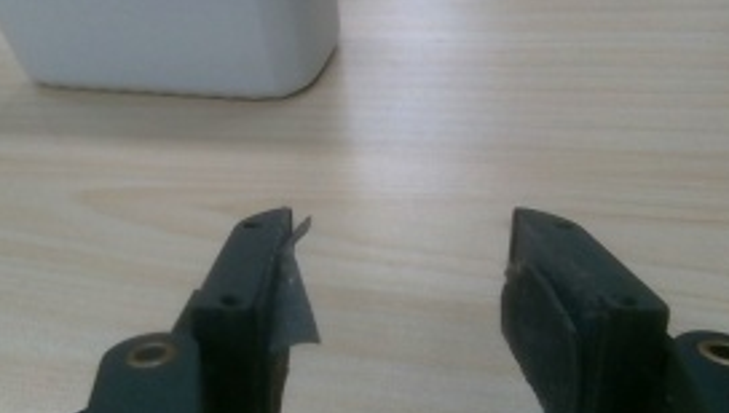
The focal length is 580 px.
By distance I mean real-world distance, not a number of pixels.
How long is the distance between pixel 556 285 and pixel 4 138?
0.777ft

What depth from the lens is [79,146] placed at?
8.95 inches

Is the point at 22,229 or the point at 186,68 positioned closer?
the point at 22,229

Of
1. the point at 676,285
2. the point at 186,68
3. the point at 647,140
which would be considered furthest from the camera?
the point at 186,68

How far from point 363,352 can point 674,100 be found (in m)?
0.154

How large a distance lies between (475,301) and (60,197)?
14.9 centimetres

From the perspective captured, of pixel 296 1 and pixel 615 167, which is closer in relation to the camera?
pixel 615 167

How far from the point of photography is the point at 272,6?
0.209 metres

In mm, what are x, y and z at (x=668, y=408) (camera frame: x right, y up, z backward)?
(35, -23, -68)

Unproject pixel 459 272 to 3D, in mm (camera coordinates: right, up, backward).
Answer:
(27, -19, -166)

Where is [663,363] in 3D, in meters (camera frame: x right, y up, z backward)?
(0.036, -0.019, -0.071)

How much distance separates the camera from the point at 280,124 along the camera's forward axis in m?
0.227

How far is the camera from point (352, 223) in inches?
7.23

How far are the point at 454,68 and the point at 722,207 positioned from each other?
0.380 ft

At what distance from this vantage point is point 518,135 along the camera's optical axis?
210 millimetres

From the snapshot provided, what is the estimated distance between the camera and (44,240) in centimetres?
18.9

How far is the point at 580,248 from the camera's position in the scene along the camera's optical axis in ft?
0.284

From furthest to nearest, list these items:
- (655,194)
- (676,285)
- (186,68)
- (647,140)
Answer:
1. (186,68)
2. (647,140)
3. (655,194)
4. (676,285)

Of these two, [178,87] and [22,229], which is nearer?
[22,229]

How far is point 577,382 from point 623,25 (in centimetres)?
23.2

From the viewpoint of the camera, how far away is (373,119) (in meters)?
0.225

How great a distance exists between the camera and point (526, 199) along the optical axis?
7.29 inches
